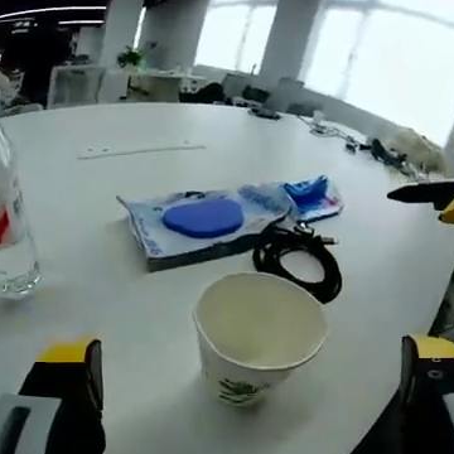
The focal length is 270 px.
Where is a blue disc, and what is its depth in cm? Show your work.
Location: (207, 217)
Opposite edges: (162, 218), (242, 218)
Apparent size = 242 - 162 = 80 px
Actual size ≈ 10.3 cm
Distance from the camera = focal length * actual size / apparent size = 270 * 10.3 / 80 = 34.8 cm
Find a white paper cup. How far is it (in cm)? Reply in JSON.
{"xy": [260, 324], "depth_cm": 17.8}
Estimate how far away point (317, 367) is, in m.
0.201
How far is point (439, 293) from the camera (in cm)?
32.5
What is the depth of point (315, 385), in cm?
18.6
